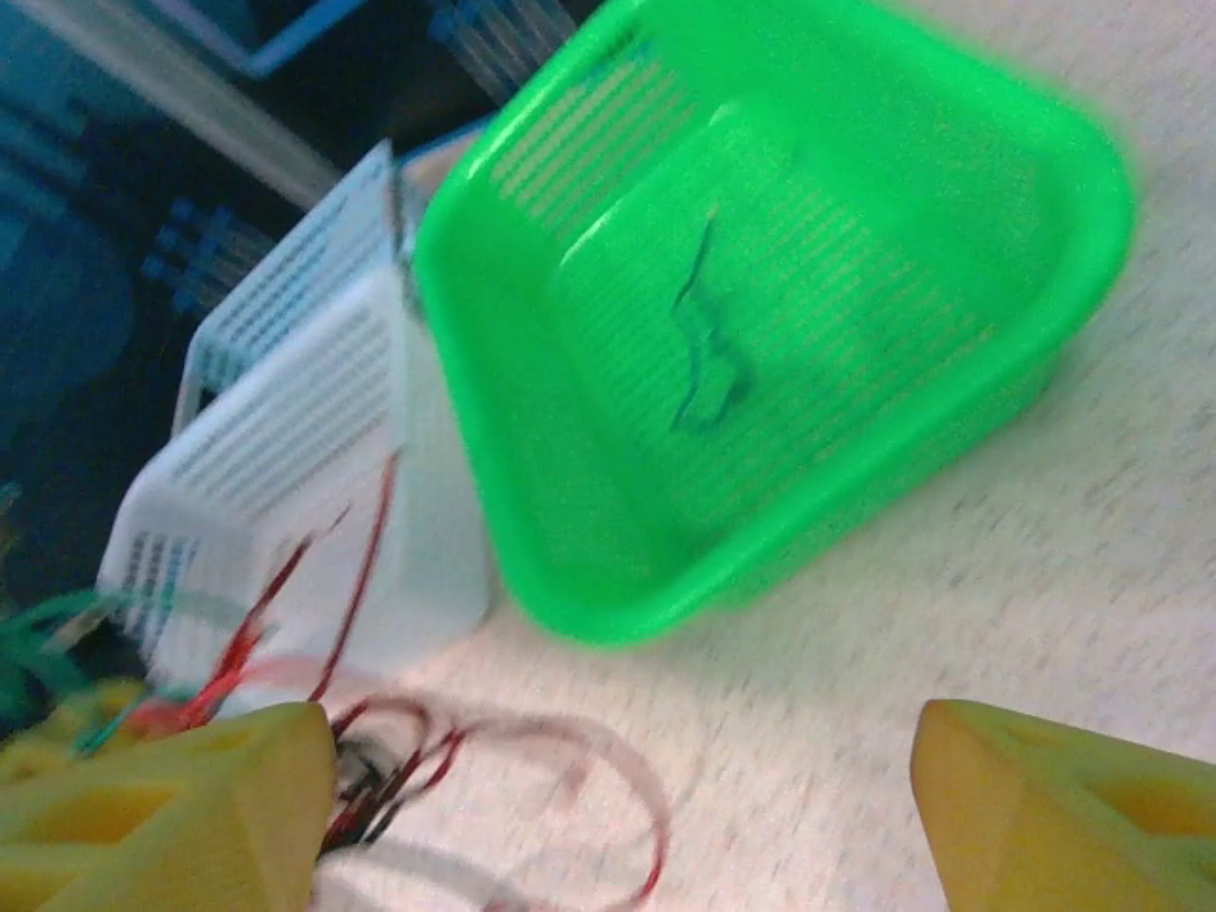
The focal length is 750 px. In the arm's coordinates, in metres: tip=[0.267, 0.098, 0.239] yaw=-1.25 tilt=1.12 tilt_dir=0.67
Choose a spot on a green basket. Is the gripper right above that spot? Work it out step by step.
Green basket: pixel (770, 247)
Where the gripper would land: (1011, 846)
Gap right in the image ~ -0.045 m
Gap up in the image ~ 0.305 m
Image right, in the arm's axes = (cos(yaw), sin(yaw)) = (cos(-1.25), sin(-1.25)) = (0.315, -0.949)
Image up, in the arm's axes = (-sin(yaw), cos(yaw)) = (0.949, 0.315)
Move = gap right * image right + gap up * image up = -0.045 * (0.315, -0.949) + 0.305 * (0.949, 0.315) = (0.275, 0.139) m
Goal = tip + move = (0.267, 0.098) + (0.275, 0.139) = (0.542, 0.237) m
Distance to move = sqrt(0.275**2 + 0.139**2) = 0.308 m
Lined up (within 0.02 m)? 0.308 >= 0.02, so no
